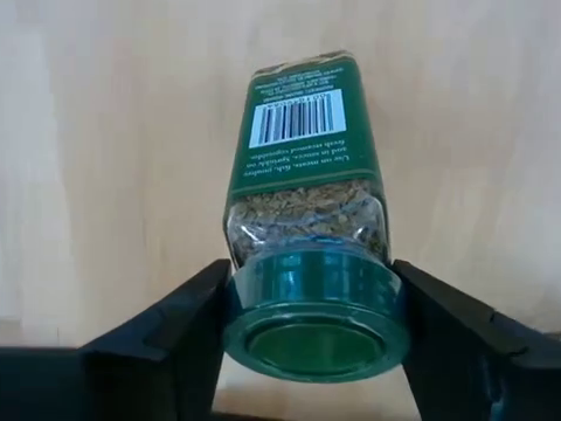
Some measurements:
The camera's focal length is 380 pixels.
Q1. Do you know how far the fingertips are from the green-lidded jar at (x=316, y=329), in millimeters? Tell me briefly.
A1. 33mm in a straight line.

